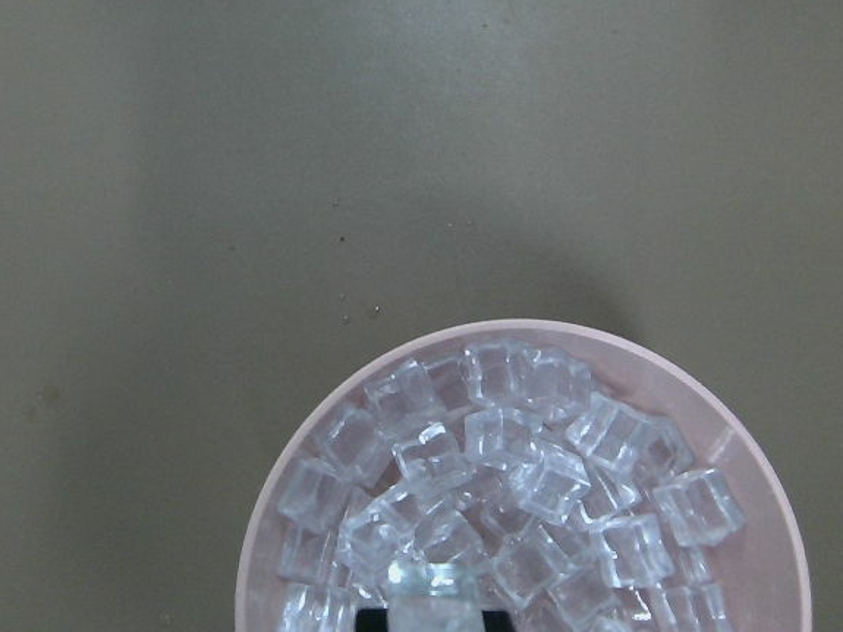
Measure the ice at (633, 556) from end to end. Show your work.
Real size ≈ 2.8 cm
Edges: (622, 518), (642, 585)
Size in pixels = √((642 - 622)² + (585 - 518)²) = 70 px
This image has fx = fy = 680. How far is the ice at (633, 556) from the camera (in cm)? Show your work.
Depth = focal length × real size / size in pixels = 680 × 2.8 / 70 = 27.2 cm
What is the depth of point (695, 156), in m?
0.344
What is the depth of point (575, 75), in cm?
34.5
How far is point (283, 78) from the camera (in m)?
0.343
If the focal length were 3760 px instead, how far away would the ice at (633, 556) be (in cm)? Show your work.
Depth = focal length × real size / size in pixels = 3760 × 2.8 / 70 = 150.4 cm
